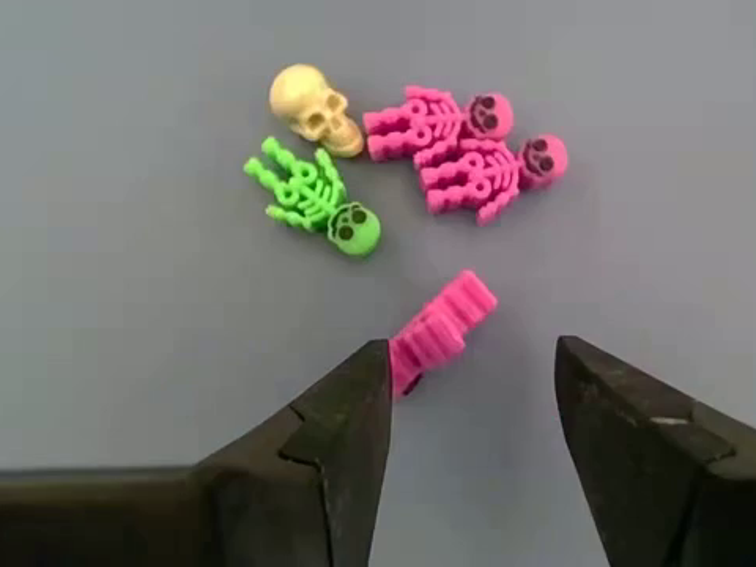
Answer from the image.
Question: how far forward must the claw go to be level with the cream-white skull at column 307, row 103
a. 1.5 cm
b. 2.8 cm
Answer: b.

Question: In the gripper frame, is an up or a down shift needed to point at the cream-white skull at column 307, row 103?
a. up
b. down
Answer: a.

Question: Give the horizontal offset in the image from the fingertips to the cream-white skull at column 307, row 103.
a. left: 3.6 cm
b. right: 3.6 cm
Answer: a.

